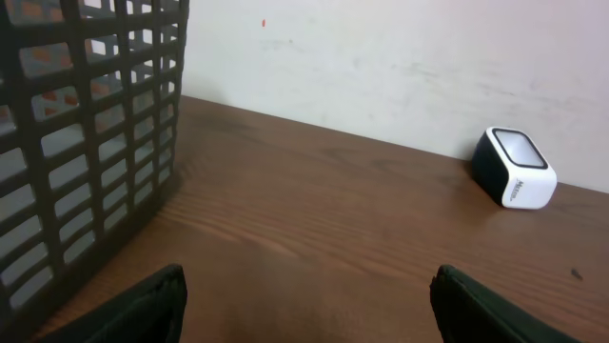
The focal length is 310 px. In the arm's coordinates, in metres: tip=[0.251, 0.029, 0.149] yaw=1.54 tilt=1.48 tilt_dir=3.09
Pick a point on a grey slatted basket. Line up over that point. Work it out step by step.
Grey slatted basket: pixel (91, 56)
Spot straight below the gripper: below the picture
Gap right in the picture ~ -0.134 m
Gap up in the picture ~ 0.130 m
Picture right, in the arm's axes = (cos(yaw), sin(yaw)) = (cos(1.54), sin(1.54)) = (0.031, 1.000)
Picture up, in the arm's axes = (-sin(yaw), cos(yaw)) = (-1.000, 0.031)
Move = gap right * picture right + gap up * picture up = -0.134 * (0.031, 1.000) + 0.130 * (-1.000, 0.031) = (-0.134, -0.130) m
New position = tip + move = (0.251, 0.029) + (-0.134, -0.130) = (0.117, -0.101) m
Distance to move = sqrt((-0.134)**2 + (-0.130)**2) = 0.187 m
Lined up to begin with (within 0.02 m)? 0.187 >= 0.02, so no
